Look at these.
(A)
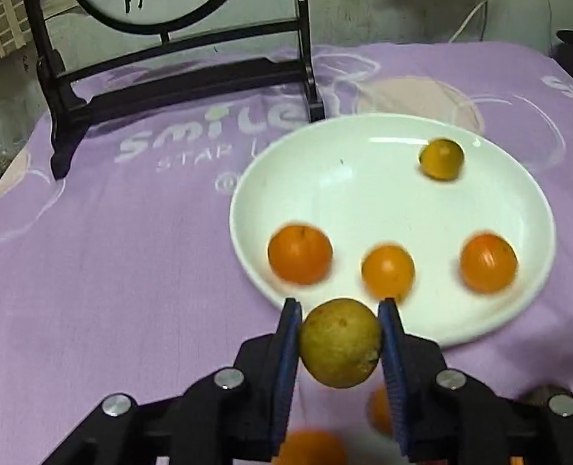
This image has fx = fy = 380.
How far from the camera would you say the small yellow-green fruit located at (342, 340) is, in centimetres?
I'd say 10.1 centimeters.
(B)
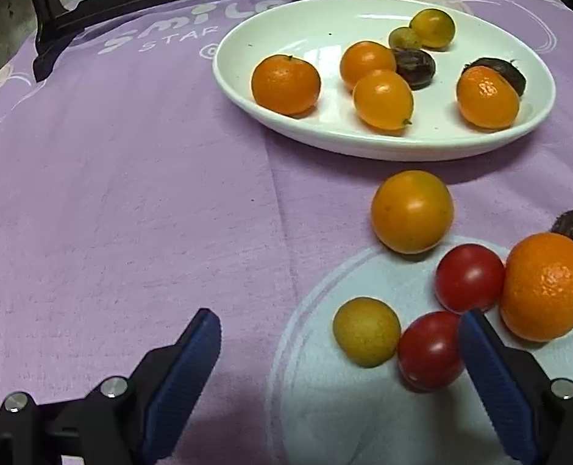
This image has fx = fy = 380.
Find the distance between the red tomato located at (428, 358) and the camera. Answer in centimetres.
Roughly 11.9 centimeters.
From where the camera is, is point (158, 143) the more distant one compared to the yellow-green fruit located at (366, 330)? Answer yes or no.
yes
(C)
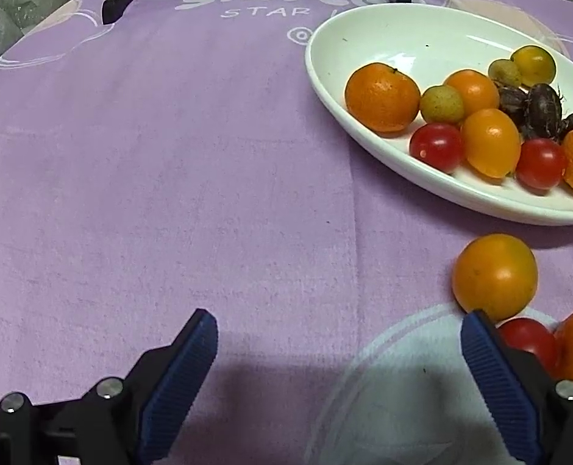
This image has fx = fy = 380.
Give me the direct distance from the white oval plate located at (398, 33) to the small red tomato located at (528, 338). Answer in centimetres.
Straight line: 27.1 centimeters.
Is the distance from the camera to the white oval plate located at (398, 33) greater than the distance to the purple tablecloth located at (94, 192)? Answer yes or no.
yes
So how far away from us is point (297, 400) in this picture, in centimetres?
Looks like 13.4 centimeters.
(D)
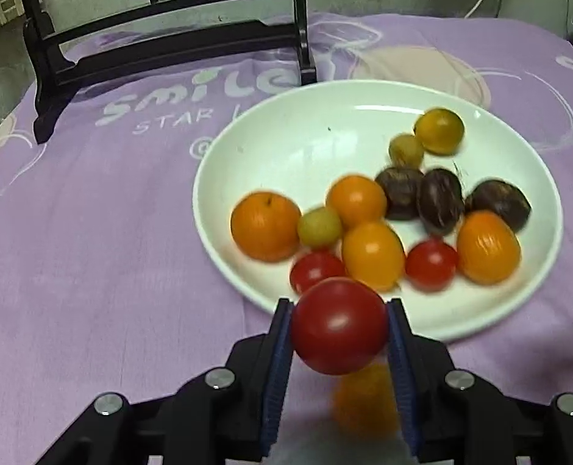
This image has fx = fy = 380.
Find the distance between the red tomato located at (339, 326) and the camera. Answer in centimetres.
Roughly 10.2 centimeters.
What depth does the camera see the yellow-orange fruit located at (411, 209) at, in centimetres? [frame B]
Roughly 15.0 centimeters from the viewpoint.
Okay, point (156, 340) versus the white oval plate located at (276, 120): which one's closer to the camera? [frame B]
I'd say point (156, 340).
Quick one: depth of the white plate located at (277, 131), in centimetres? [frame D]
It's about 31.3 centimeters away.
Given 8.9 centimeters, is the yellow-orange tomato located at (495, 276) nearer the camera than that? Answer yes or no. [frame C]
no
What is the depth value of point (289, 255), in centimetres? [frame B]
Estimated at 17.6 centimeters.
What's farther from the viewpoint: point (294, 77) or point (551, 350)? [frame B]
I think point (294, 77).
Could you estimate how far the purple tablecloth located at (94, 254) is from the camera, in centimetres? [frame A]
I'd estimate 31.1 centimeters.
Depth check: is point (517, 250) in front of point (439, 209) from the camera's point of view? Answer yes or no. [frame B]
yes
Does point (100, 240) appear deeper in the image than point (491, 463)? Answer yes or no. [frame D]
yes
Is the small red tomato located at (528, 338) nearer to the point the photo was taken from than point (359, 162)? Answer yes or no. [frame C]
yes
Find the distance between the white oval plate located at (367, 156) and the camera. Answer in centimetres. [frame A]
The camera is 35.7 centimeters from the white oval plate located at (367, 156).
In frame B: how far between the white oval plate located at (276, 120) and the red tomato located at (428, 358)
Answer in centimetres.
That's roughly 13.4 centimeters.
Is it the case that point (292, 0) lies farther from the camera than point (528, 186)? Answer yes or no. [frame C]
yes
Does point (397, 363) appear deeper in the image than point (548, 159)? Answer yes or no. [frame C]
no
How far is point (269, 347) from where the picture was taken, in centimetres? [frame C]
14.6 centimeters or so.
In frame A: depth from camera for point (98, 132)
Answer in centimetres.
It's 48.5 centimeters away.
